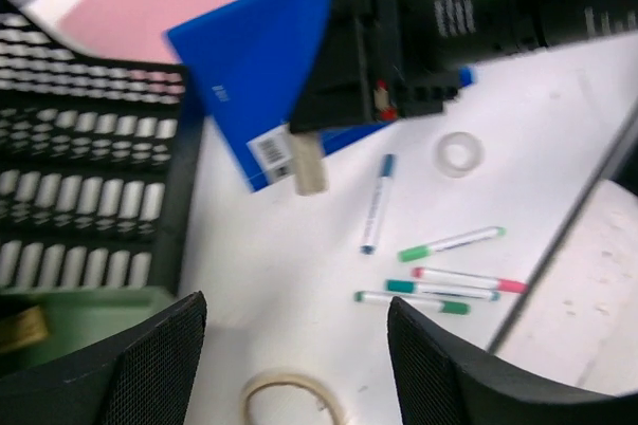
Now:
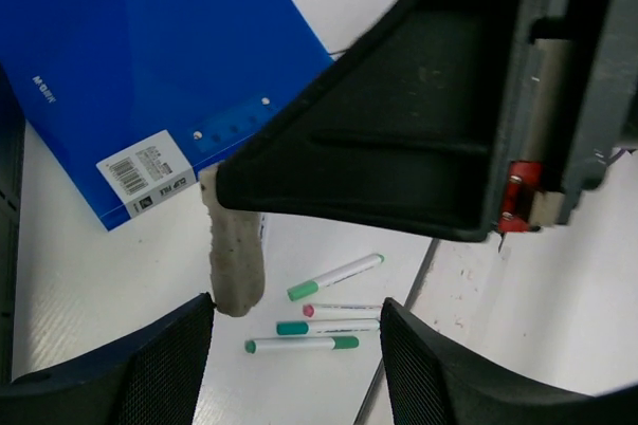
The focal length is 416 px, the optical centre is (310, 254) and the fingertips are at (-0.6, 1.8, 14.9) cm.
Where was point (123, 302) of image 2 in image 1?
[258, 248]
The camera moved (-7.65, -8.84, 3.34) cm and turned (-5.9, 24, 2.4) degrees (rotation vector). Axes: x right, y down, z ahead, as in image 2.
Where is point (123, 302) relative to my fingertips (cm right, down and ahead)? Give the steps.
Same point in image 1: (258, 248)
Lens distortion: small
Without the rotation = (258, 248) rotated by (5.9, -24, -2.4) degrees = (56, 207)
Shift in y = 207 - 302 = -95 px
Pixels from centre = 207 - 254 = -47 px
Depth = (focal length * move down - pixels from centre * move ahead) / shift = (416 * (-8.84) - (-47) * 3.34) / (-95) = (-3677.44 - (-156.98)) / (-95) = -3520.46 / (-95) = 37.1 cm
Right of the camera ≈ -16.9 cm
Down from the camera ≈ 4.4 cm
Offset = (right, down, depth) - fingertips = (-16.9, 4.4, 37.1) - (-0.6, 1.8, 14.9) = (-16.3, 2.6, 22.2) cm
Would the fingertips close on that exact spot? no
